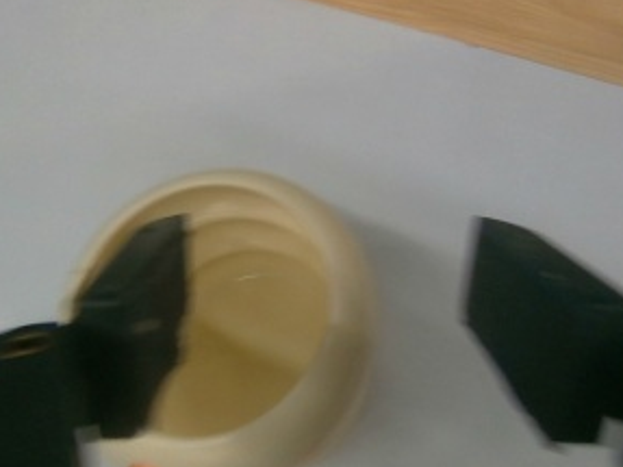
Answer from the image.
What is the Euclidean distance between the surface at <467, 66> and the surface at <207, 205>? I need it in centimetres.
approximately 20.1 cm
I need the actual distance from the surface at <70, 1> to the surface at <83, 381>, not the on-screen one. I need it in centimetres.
approximately 38.7 cm
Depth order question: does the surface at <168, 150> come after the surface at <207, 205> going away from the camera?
yes
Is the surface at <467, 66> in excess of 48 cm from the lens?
no
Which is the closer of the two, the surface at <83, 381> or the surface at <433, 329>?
the surface at <83, 381>
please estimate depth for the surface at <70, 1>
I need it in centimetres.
approximately 35.5 cm
